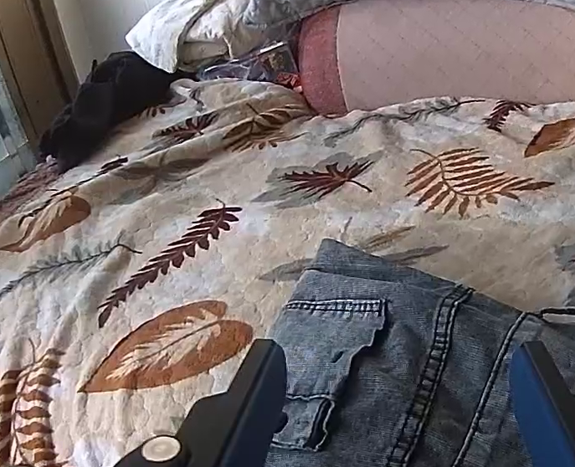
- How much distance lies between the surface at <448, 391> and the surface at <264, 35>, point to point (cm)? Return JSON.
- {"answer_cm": 76.8}
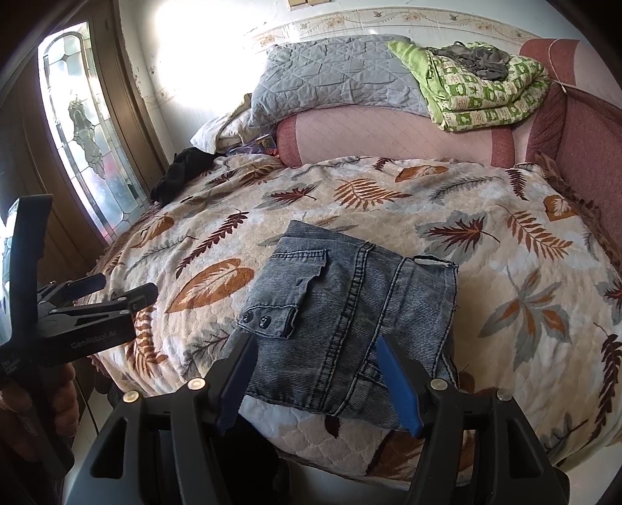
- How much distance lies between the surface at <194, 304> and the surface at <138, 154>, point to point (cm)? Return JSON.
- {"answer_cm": 124.3}
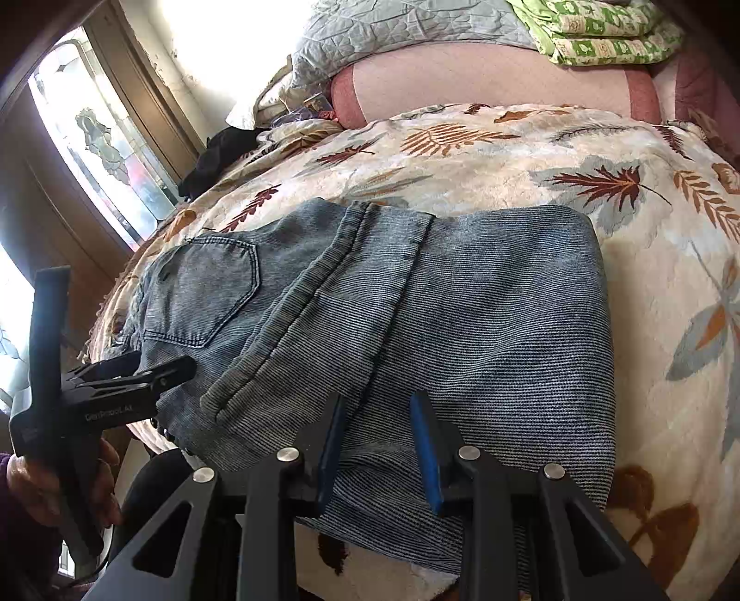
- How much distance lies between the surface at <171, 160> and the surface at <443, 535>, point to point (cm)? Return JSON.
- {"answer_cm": 149.2}
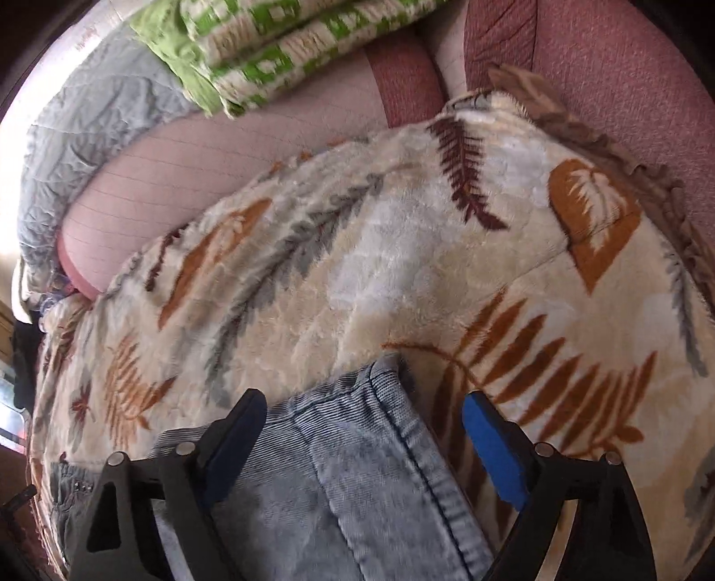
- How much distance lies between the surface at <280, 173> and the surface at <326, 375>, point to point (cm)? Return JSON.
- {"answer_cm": 26.6}
